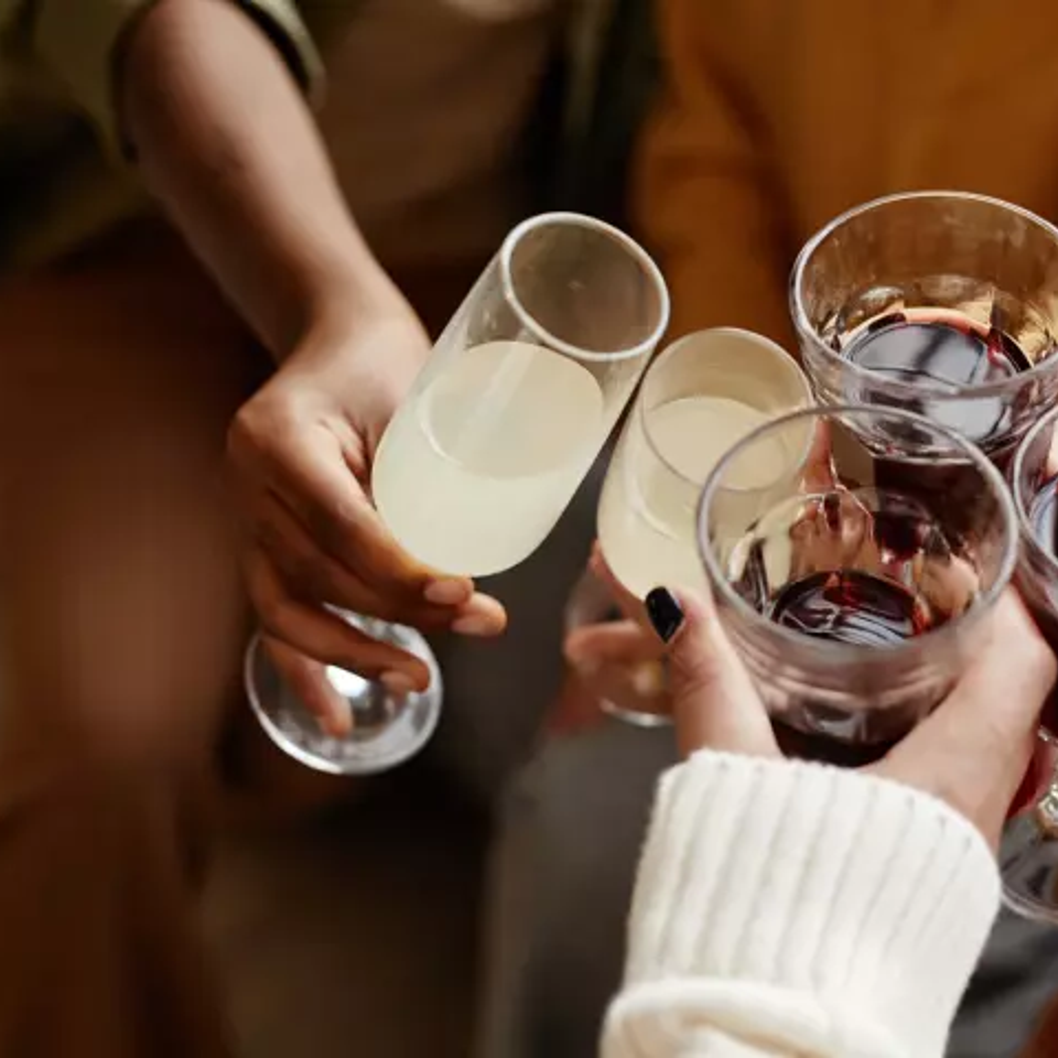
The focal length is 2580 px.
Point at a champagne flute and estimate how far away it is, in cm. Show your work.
Pixel: (486, 452)
Endpoints: (309, 765), (613, 228)
Span in pixels = sqrt((613 - 309)^2 + (765 - 228)^2) = 617 px
Physical span ≈ 18.4 cm
Distance = focal length * physical span / span in pixels = 2580 * 18.4 / 617 = 76.9 cm
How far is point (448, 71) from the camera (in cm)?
103.7
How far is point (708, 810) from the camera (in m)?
0.656
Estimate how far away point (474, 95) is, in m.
1.052
